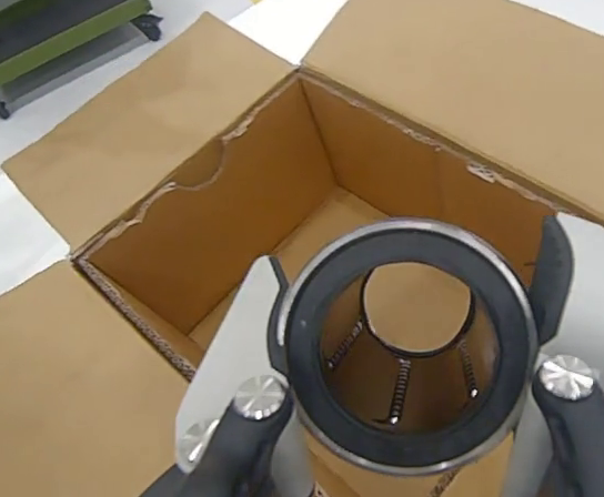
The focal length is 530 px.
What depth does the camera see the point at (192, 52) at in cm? 49.4 cm
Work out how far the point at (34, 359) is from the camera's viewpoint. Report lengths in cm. 35.9 cm
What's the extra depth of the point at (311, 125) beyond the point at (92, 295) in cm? 10.9 cm
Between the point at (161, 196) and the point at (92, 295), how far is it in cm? 9.0 cm
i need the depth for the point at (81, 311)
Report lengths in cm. 38.0 cm
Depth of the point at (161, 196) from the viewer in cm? 43.4 cm
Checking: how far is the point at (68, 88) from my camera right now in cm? 189.3 cm
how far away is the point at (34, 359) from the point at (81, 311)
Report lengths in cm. 3.9 cm
